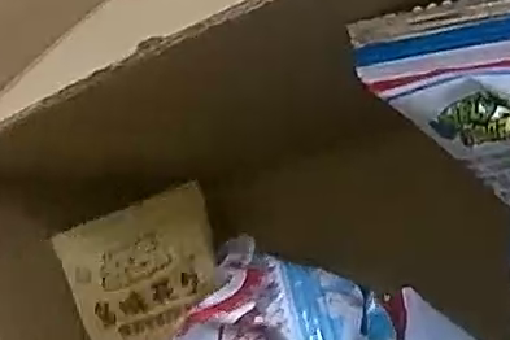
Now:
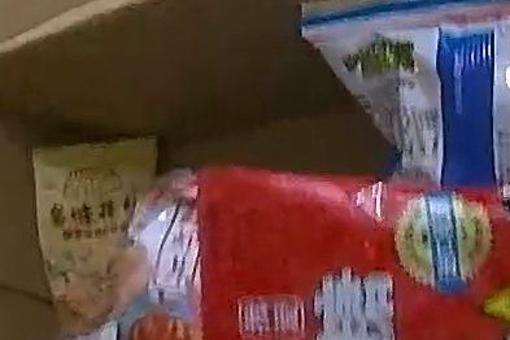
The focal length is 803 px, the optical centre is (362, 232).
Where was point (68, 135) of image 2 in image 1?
[97, 196]
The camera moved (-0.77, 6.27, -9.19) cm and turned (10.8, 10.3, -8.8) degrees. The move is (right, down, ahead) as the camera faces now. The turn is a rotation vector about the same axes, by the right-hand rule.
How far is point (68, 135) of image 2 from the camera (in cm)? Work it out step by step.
Same point in image 1: (97, 196)
Lens distortion: too large to triangulate
Depth by eye ~ 35.4 cm
